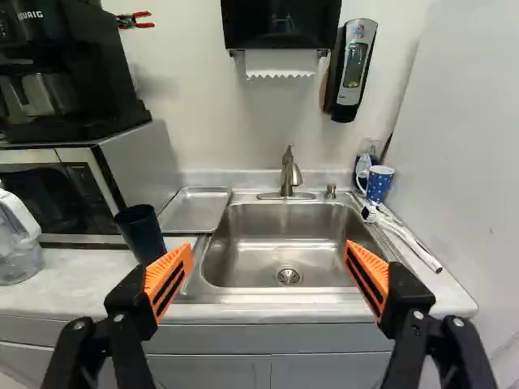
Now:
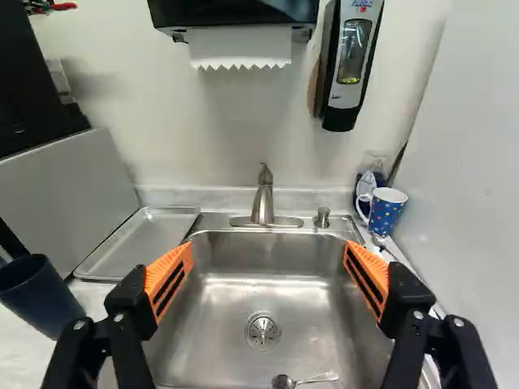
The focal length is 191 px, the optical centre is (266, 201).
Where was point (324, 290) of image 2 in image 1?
[333, 248]
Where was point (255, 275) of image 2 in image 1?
[277, 240]
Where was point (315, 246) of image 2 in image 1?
[325, 214]
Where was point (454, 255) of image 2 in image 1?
[427, 204]
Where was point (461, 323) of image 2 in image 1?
on the gripper
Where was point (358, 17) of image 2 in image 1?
[358, 41]
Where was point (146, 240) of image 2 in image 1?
[193, 210]
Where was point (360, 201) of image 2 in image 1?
[359, 177]
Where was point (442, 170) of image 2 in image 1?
[417, 147]
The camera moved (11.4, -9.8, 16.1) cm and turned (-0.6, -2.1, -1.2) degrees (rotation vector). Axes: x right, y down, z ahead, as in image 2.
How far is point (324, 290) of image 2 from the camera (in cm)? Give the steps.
In image 1: (333, 248)
Lens distortion: small
Without the rotation = (333, 248) rotated by (0.6, 2.1, 1.2) degrees = (340, 248)
Shift in y = 248 - 290 = -42 px
Pixels from centre = 248 - 201 = 47 px
Depth = (focal length * move down - pixels from centre * move ahead) / shift = (191 * (-9.8) - 47 * 16.1) / (-42) = (-1871.8 - 756.7) / (-42) = -2628.5 / (-42) = 62.6 cm
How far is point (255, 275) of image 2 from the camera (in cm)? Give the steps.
In image 1: (277, 240)
Lens distortion: small
Without the rotation = (277, 240) rotated by (0.6, 2.1, 1.2) degrees = (283, 238)
Shift in y = 238 - 275 = -37 px
Pixels from centre = 238 - 201 = 37 px
Depth = (focal length * move down - pixels from centre * move ahead) / shift = (191 * (-9.8) - 37 * 16.1) / (-37) = (-1871.8 - 595.7) / (-37) = -2467.5 / (-37) = 66.7 cm
